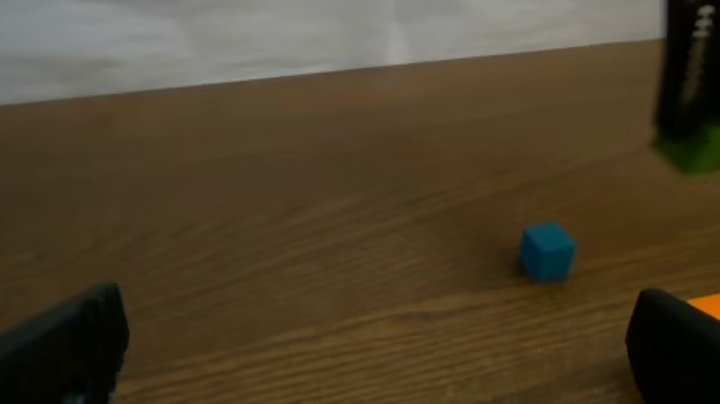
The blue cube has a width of 3cm.
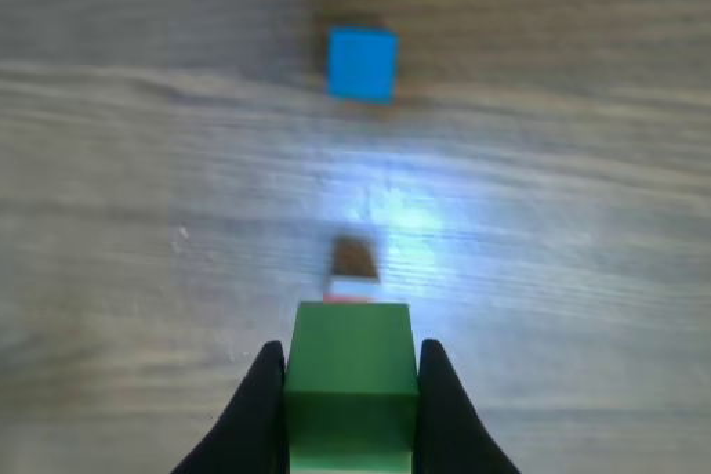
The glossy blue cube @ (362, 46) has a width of 3cm.
